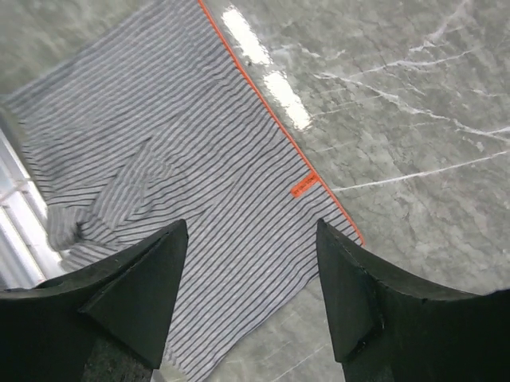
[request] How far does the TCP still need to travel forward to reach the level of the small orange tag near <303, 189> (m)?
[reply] 0.114 meters
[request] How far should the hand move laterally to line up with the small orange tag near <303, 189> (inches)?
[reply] 1.8 inches to the right
